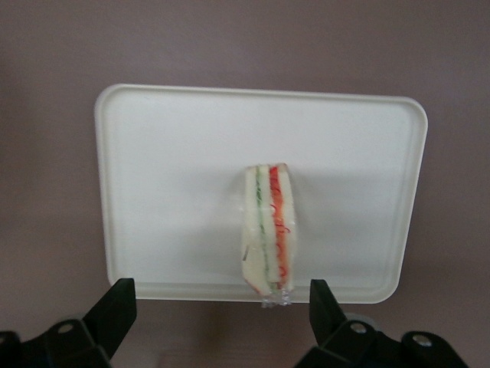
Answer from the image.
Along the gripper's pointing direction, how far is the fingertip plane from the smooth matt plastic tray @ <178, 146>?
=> 0.198 m.
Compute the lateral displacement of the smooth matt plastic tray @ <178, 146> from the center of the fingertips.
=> Left: 0.067 m.
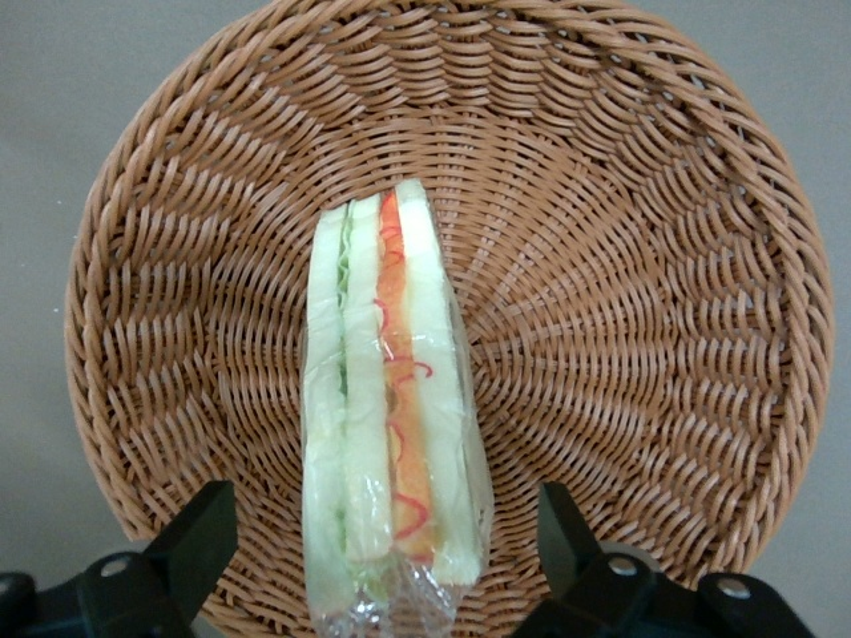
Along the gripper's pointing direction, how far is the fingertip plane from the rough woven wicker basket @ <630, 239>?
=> 0.074 m.
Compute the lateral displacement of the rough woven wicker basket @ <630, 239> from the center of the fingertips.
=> Right: 0.101 m.
